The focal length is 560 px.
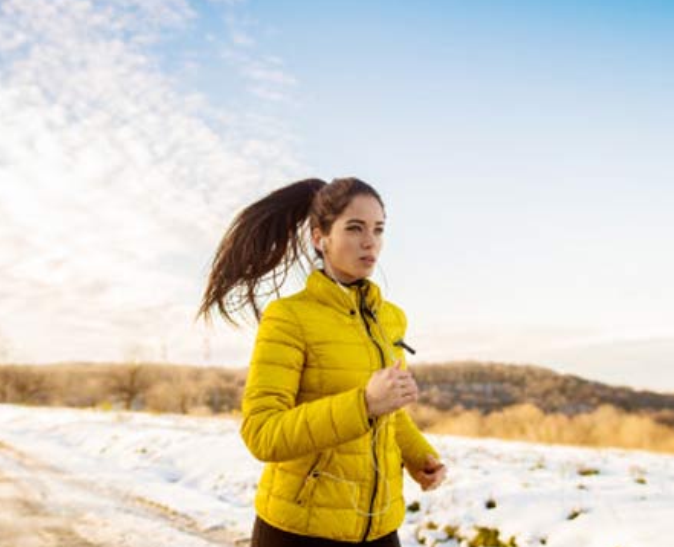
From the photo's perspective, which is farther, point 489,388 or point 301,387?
point 489,388

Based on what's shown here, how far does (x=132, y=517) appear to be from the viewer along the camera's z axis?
7.32 m

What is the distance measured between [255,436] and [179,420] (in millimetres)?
23133

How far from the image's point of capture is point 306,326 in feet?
6.26

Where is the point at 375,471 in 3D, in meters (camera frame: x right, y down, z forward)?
(0.13, 0.70, 1.97)

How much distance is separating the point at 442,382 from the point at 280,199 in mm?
66666

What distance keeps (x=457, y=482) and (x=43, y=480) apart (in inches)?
293

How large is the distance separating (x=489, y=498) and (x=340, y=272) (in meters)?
6.23

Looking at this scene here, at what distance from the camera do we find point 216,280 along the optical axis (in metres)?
2.63

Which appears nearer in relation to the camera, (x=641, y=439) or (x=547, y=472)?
(x=547, y=472)

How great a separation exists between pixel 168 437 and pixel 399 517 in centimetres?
1522

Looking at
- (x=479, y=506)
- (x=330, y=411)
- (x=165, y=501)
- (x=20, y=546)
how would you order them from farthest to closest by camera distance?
(x=165, y=501) > (x=479, y=506) > (x=20, y=546) > (x=330, y=411)

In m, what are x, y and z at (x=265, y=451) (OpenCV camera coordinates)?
(-0.21, 0.53, 1.65)

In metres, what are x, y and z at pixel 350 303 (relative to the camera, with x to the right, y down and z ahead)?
(0.05, 0.11, 2.09)

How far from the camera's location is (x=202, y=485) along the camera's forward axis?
35.3 feet

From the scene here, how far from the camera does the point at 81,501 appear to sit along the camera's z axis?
822cm

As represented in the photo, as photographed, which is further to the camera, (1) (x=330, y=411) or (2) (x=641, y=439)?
(2) (x=641, y=439)

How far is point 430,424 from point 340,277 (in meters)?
20.8

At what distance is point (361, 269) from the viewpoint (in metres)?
2.09

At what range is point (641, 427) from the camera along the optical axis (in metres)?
17.5

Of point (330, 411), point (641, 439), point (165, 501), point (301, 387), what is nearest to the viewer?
point (330, 411)

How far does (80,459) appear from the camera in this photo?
14.2 m

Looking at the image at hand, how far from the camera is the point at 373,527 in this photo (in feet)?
6.33
